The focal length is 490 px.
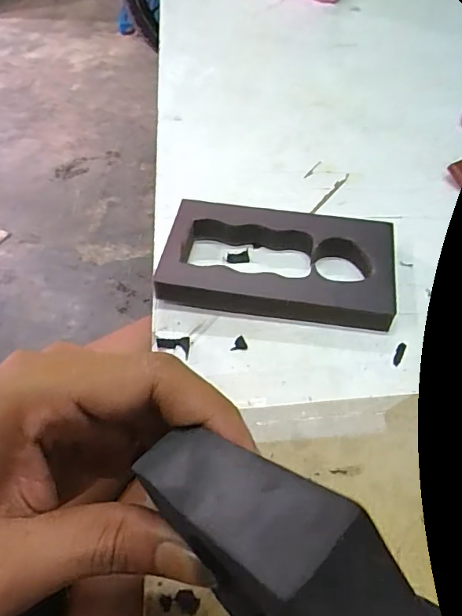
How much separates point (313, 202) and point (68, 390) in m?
0.274

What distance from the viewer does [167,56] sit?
20.01 inches

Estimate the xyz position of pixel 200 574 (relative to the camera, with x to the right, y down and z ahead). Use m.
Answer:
(-0.009, 0.079, 0.145)

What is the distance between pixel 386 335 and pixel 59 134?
1.574m

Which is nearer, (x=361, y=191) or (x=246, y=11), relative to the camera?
(x=361, y=191)

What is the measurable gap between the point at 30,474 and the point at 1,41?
2.315 metres

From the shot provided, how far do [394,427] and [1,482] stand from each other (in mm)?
188

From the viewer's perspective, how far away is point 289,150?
40.8cm

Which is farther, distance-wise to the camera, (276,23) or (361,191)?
(276,23)

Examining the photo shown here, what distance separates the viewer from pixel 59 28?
196.4 cm

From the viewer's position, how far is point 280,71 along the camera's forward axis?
19.34 inches

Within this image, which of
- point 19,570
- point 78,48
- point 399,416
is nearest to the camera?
point 19,570

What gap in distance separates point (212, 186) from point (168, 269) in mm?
129

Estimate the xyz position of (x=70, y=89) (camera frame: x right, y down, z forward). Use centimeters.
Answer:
(-54.8, -74.3, 167.4)

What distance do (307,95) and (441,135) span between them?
4.92 inches

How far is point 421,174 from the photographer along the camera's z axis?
38.3 centimetres

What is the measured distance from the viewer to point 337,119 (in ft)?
1.404

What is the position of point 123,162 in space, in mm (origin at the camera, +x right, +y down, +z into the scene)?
(-325, -442, 1488)

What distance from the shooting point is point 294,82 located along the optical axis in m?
0.470

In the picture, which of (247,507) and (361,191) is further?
(361,191)

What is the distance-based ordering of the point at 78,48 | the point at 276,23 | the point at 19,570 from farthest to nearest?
the point at 78,48 → the point at 276,23 → the point at 19,570

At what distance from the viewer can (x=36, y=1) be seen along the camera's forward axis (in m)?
2.022

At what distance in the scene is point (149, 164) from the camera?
1460mm
